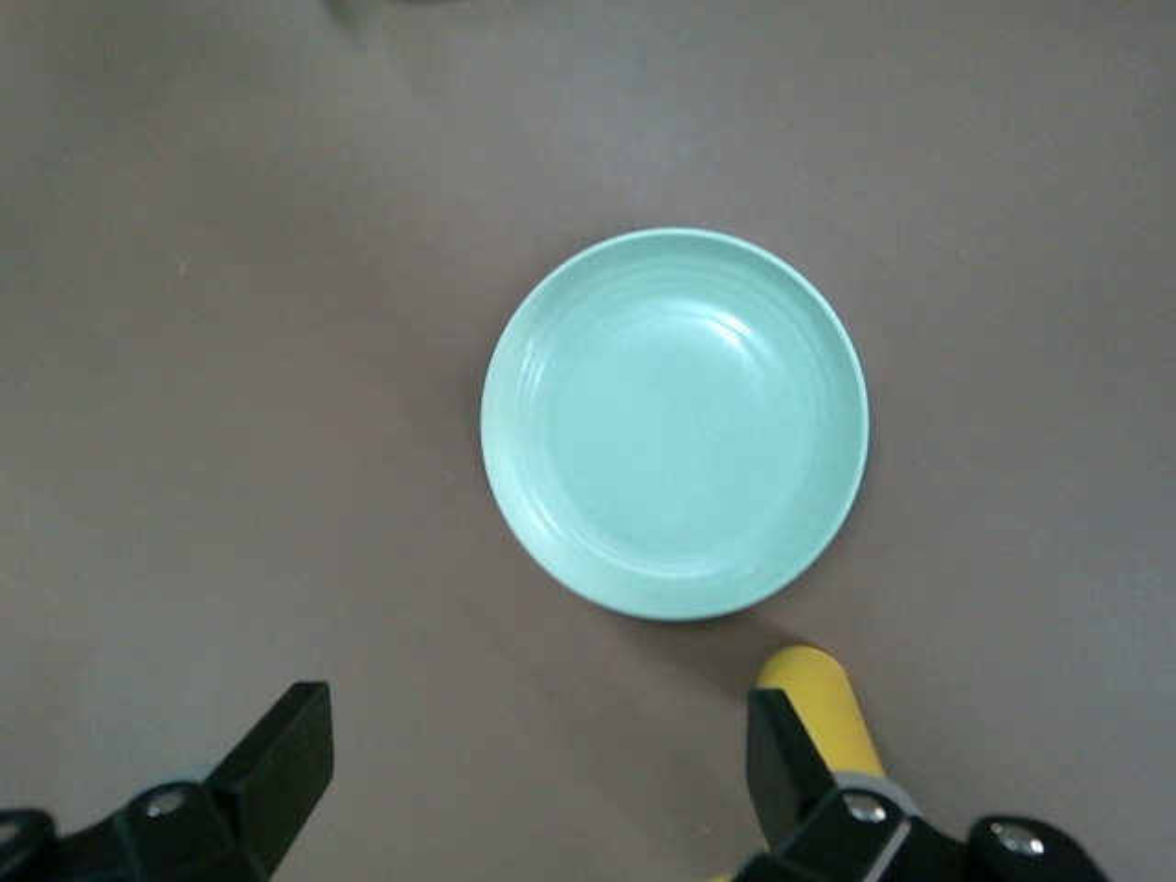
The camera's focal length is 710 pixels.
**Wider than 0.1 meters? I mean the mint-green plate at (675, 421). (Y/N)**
Y

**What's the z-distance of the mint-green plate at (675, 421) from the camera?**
About 380 millimeters.

